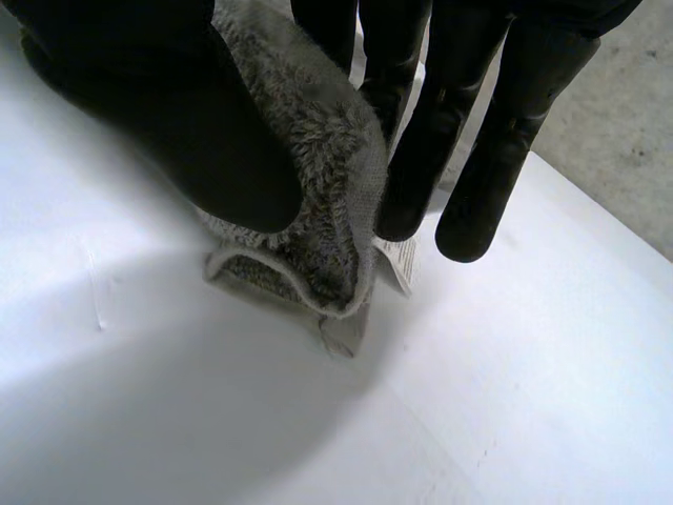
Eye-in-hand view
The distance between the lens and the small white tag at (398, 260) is 21.2cm.
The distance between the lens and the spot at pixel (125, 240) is 14.6cm.
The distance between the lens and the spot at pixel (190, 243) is 15.7cm.
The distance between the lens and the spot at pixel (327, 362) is 15.1cm.
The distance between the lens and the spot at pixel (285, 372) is 14.1cm.
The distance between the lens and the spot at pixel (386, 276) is 19.8cm.
